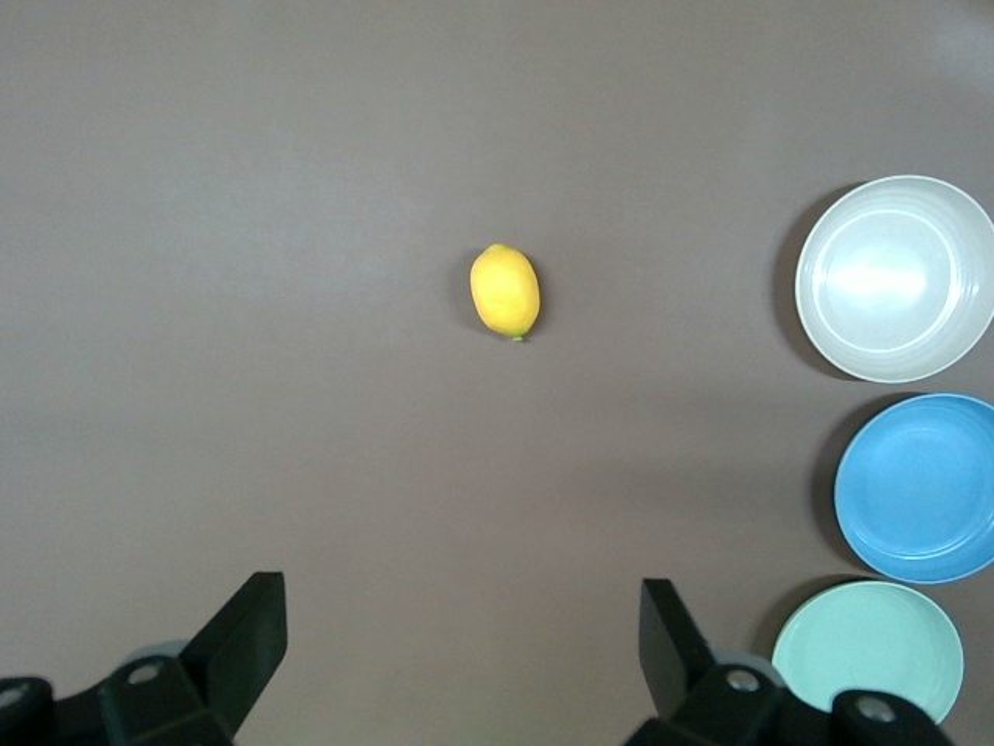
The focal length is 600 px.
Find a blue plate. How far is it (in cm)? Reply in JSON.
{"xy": [920, 487], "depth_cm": 61.7}
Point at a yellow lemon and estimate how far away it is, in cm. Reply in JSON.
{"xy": [503, 291], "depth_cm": 54.6}
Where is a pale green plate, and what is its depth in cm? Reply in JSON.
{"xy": [867, 648], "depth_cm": 64.2}
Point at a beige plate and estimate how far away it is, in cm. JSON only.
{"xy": [896, 277], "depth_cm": 58.8}
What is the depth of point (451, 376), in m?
0.62
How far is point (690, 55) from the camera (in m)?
0.57
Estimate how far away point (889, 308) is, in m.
0.59
